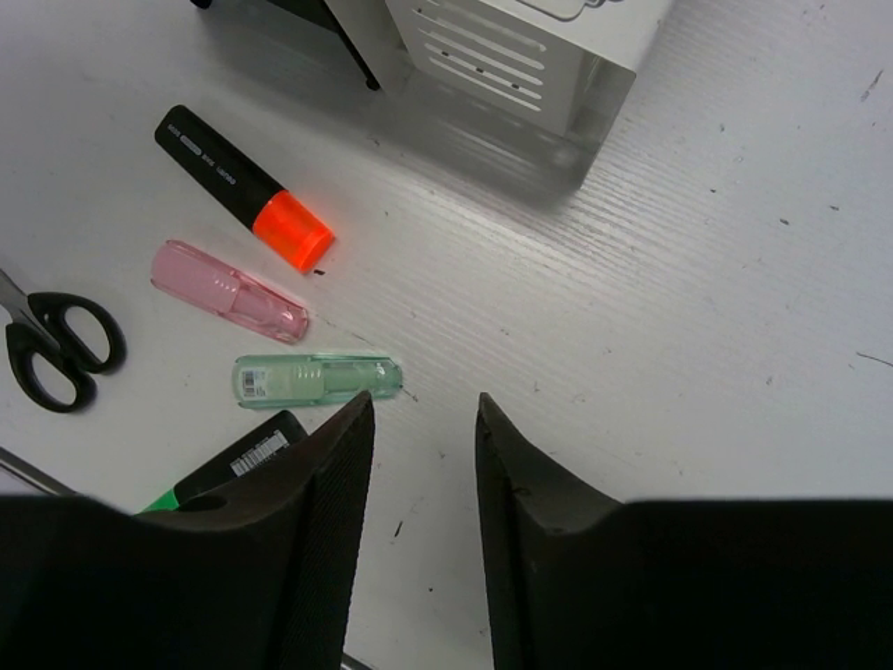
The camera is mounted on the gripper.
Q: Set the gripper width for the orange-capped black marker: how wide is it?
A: About 1.0 in.
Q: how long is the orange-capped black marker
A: About 4.2 in.
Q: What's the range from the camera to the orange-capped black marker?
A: About 10.4 in.
